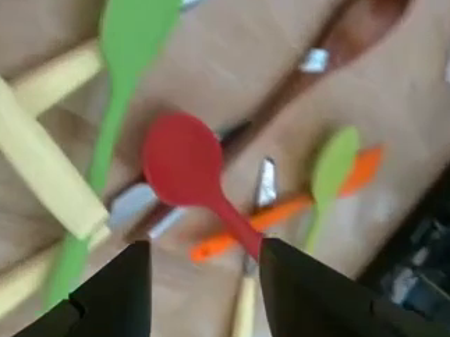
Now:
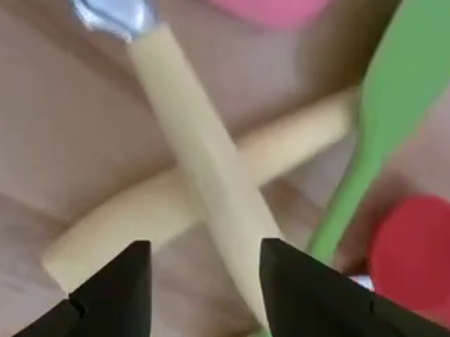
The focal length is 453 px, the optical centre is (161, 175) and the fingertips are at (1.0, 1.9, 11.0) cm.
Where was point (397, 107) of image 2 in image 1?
[130, 46]
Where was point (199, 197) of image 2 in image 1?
out of view
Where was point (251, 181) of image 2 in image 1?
[30, 114]
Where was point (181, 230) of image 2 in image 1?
out of view
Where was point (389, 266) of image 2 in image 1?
[158, 171]
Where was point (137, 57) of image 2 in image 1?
out of view
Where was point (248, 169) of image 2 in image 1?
[26, 104]
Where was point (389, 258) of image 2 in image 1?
[156, 165]
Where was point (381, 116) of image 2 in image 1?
[119, 58]
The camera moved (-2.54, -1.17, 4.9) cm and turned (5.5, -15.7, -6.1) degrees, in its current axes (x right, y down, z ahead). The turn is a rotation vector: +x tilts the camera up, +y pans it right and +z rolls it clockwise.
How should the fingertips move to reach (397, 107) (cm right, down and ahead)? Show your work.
Same point in image 1: (130, 46)
Lens distortion: small
With the camera's turn undone = (130, 46) rotated by (-5.5, 15.7, 6.1) degrees = (266, 94)
Parallax in x = 266 - 397 = -131 px
Pixels from centre = 266 - 161 = 105 px
Depth = (focal length · move right - pixels from centre · move ahead) / parallax = (453 · (-2.54) - 105 · 4.9) / (-131) = (-1150.62 - 514.5) / (-131) = -1665.12 / (-131) = 12.7 cm
Right of the camera = (x - centre x) · depth / focal length = (397 - 161) · 12.7 / 453 = 6.6 cm
Down from the camera = (y - centre y) · depth / focal length = (107 - 175) · 12.7 / 453 = -1.9 cm
From the fingertips = (right, down, depth) - fingertips = (6.6, -1.9, 12.7) - (1.0, 1.9, 11.0) = (5.6, -3.8, 1.7) cm
If I closed now, would that point be between the fingertips? no
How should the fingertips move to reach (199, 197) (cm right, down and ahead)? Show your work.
Same point in image 1: out of view, so can't triangulate
Estimated depth ≈ 11.3 cm
Right of the camera = (x - centre x) · depth / focal length = (199 - 161) · 11.3 / 453 = 0.9 cm
Down from the camera = (y - centre y) · depth / focal length = (197 - 175) · 11.3 / 453 = 0.5 cm
From the fingertips = (right, down, depth) - fingertips = (0.9, 0.5, 11.3) - (1.0, 1.9, 11.0) = (-0.1, -1.4, 0.3) cm
If I closed now, would that point be between the fingertips? maybe
